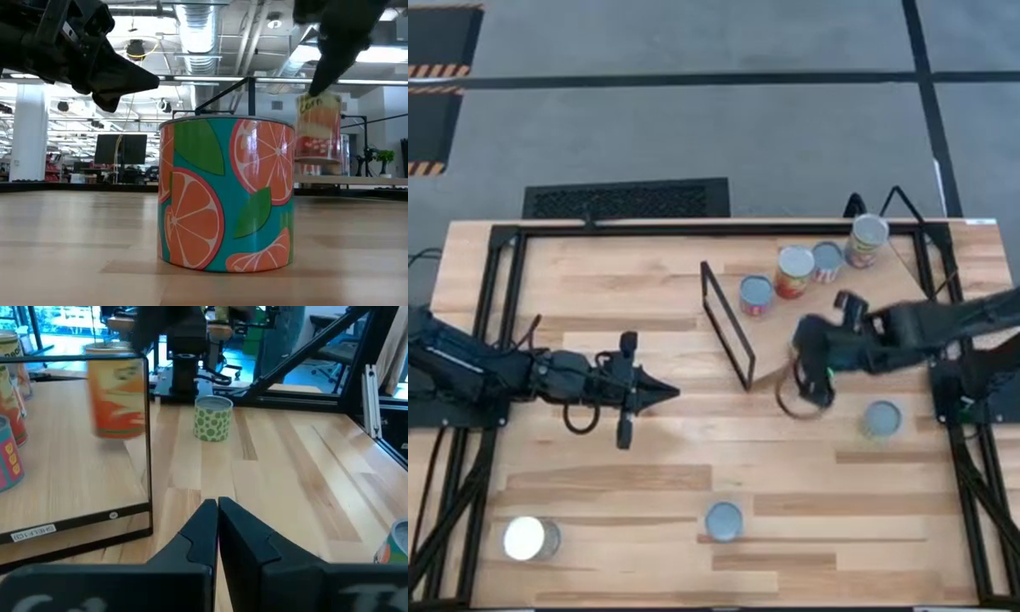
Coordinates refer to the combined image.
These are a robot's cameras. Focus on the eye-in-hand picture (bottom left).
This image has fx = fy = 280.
Q1. How wide is the green-dotted can at 213,419 where the fingers would close on it?
1) 16.8 centimetres
2) 6.0 centimetres
3) 3.6 centimetres
4) 10.1 centimetres
A1. 2

Q2. Range to the green-dotted can at 213,419?
1) 310.5 centimetres
2) 84.5 centimetres
3) 44.1 centimetres
4) 162.0 centimetres
A2. 3

